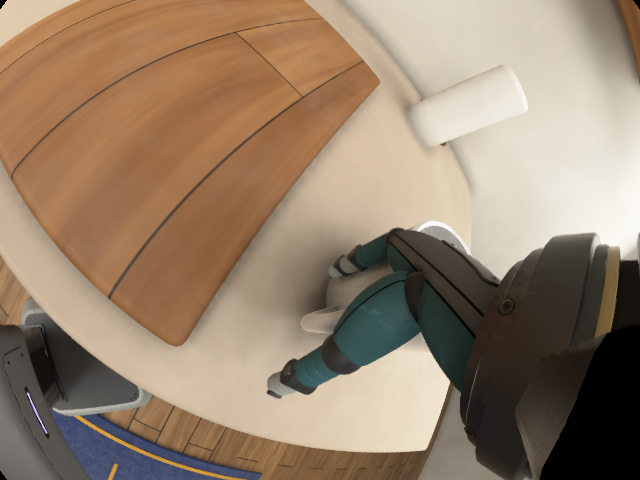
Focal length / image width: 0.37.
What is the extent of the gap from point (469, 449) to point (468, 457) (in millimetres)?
115

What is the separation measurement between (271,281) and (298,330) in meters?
0.044

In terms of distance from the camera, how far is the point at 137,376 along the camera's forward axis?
0.309 ft

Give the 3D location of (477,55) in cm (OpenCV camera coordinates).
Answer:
(38.0, -44.5, 35.9)

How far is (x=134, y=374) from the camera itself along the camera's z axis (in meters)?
0.093

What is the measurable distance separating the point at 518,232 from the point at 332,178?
0.856 metres

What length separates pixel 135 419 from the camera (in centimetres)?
57.9

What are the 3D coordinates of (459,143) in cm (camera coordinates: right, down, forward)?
(40.7, -28.2, 57.2)

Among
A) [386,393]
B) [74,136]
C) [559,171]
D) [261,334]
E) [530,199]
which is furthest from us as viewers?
[530,199]

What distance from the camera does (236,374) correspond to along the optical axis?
5.33 inches

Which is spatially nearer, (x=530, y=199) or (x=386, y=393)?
(x=386, y=393)

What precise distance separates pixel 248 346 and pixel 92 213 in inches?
5.02

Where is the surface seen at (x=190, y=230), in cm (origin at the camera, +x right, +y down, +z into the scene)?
(-7.2, -0.5, 11.9)

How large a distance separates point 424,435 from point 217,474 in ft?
3.773

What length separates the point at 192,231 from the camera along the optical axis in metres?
0.120

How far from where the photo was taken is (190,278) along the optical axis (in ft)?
0.377

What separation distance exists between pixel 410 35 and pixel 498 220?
66.9 centimetres

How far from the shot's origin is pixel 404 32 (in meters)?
0.401

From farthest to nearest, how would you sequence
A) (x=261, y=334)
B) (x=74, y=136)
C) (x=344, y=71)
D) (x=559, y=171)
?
(x=559, y=171)
(x=344, y=71)
(x=261, y=334)
(x=74, y=136)

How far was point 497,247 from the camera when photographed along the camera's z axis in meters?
0.776

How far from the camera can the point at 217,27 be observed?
143 mm

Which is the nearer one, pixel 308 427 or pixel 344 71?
pixel 308 427

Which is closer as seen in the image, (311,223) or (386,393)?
(311,223)
